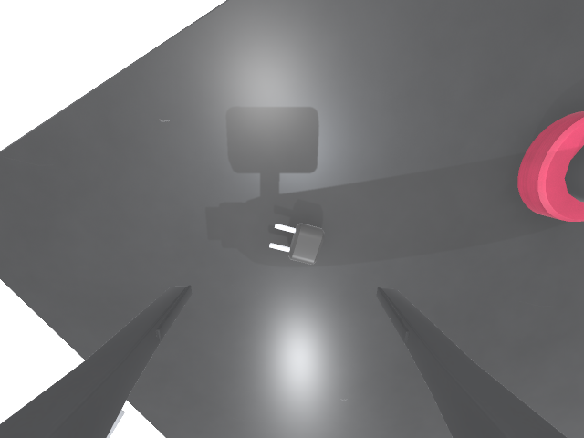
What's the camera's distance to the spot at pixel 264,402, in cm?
Estimated at 27.6 cm.

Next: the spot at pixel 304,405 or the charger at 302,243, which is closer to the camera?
It looks like the charger at 302,243 is nearer.

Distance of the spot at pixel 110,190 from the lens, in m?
That's 0.198 m.

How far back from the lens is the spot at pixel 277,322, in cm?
Depth: 24.2 cm.

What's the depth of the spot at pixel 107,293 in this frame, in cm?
Depth: 22.8 cm.

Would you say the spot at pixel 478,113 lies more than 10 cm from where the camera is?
yes

